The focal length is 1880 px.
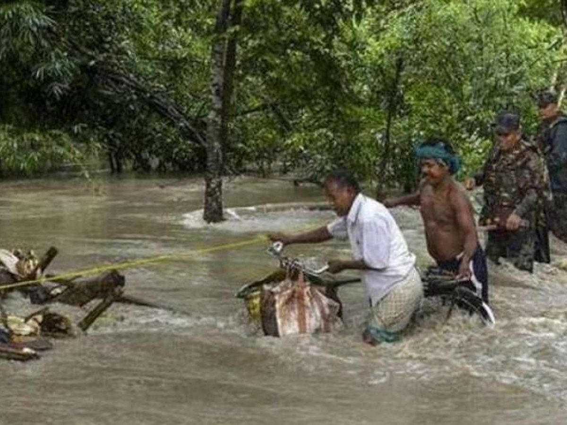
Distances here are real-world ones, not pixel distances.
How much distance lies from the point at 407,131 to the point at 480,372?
16299mm

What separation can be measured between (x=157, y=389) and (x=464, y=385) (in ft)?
5.48

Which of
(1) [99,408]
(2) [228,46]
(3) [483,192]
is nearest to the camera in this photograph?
(1) [99,408]

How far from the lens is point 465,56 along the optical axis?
26746 mm

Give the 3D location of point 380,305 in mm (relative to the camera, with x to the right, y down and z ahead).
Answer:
(592, 566, 11450)

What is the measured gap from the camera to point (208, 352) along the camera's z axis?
11443 mm

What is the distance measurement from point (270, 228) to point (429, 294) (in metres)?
10.4

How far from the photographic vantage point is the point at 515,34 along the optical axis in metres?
26.7

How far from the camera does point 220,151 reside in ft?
75.1

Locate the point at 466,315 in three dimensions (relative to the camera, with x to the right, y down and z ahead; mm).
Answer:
(1161, 656, 11944)

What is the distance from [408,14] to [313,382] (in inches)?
631

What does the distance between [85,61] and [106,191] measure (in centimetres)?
251

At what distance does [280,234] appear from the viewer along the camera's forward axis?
478 inches

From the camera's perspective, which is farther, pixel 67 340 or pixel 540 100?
pixel 540 100

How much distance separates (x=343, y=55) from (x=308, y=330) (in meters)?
15.6

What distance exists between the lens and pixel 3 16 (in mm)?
26334

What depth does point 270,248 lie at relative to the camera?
11.8m

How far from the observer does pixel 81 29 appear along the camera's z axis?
31321 mm

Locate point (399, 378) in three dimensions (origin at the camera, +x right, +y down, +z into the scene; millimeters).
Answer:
(647, 920, 10440)

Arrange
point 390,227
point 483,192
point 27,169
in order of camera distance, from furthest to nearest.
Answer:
1. point 27,169
2. point 483,192
3. point 390,227

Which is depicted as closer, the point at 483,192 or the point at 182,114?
the point at 483,192

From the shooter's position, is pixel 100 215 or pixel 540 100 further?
pixel 100 215

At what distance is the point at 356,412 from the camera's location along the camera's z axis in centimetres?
924
